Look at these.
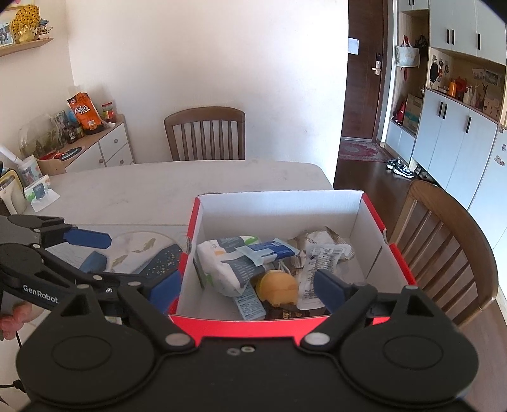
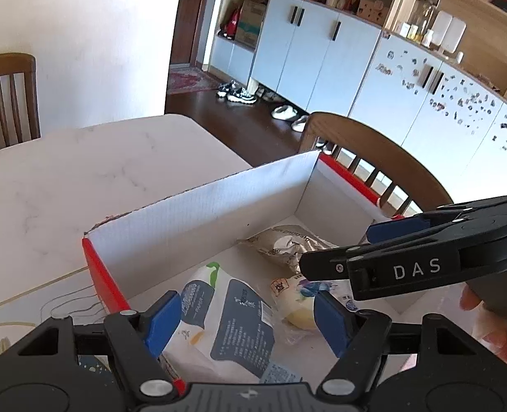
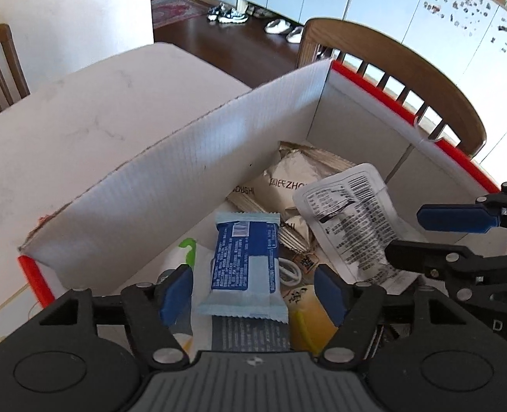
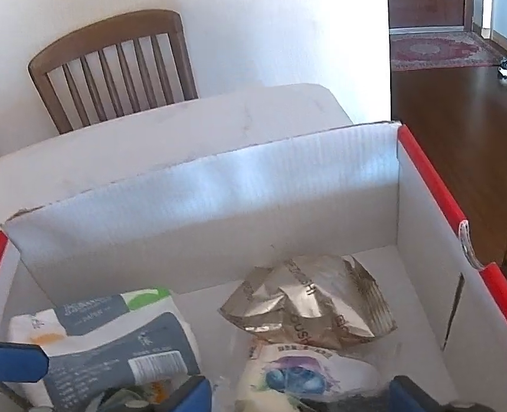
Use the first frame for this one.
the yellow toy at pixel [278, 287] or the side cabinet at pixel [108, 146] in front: The yellow toy.
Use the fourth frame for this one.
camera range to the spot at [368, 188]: 288 mm.
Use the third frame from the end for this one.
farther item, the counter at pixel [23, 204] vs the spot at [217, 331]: The counter at pixel [23, 204].
